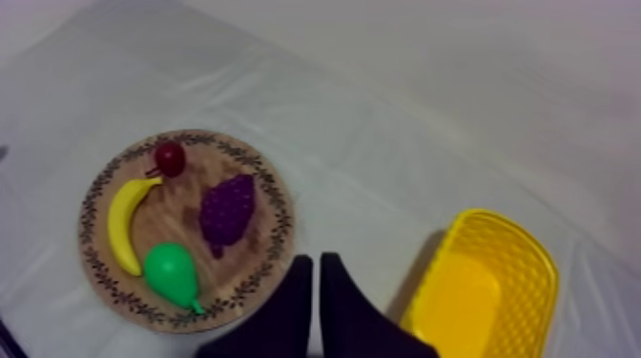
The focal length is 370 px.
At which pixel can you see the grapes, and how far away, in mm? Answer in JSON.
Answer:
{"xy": [228, 211], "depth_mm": 438}

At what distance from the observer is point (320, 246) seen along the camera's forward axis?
1.602 feet

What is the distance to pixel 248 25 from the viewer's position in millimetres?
696

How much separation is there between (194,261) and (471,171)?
18.43 inches

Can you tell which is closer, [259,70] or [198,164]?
[198,164]

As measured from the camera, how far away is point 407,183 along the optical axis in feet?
1.885

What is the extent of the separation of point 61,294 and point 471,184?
647 millimetres

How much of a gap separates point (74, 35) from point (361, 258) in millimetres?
748

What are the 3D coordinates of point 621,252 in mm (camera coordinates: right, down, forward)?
(590, 148, 573)

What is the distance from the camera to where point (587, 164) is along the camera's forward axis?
1.735ft

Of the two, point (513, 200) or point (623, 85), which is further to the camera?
point (513, 200)

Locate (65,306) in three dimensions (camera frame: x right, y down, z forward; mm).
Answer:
(-341, 162, 365)

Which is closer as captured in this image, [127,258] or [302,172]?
[127,258]

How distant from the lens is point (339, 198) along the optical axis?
534mm

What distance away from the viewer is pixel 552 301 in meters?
0.401

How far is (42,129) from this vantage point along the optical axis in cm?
49.2

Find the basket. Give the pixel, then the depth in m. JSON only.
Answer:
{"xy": [482, 287], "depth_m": 0.497}

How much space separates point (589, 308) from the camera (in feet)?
1.664

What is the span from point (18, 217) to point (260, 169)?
1.285 ft
